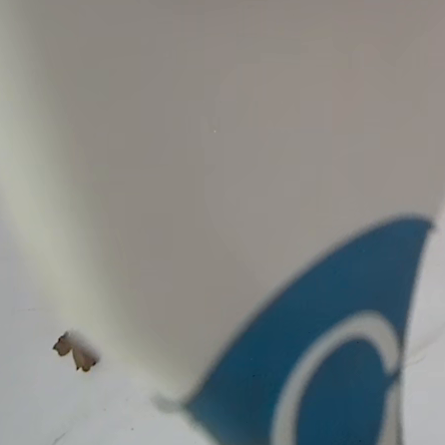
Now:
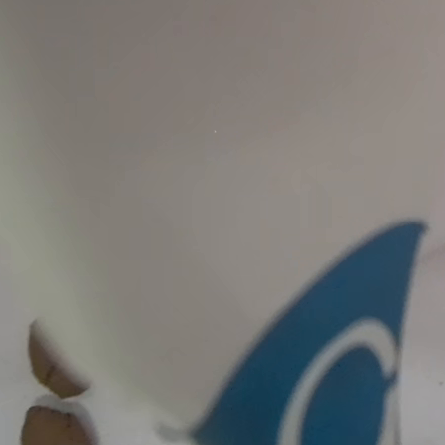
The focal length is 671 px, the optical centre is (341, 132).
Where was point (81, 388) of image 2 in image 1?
hidden
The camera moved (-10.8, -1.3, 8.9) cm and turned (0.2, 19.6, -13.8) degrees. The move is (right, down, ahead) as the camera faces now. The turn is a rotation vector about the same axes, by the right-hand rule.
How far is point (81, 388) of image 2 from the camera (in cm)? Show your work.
Match in image 1: hidden, so can't triangulate
Depth by eye ≈ 23.4 cm
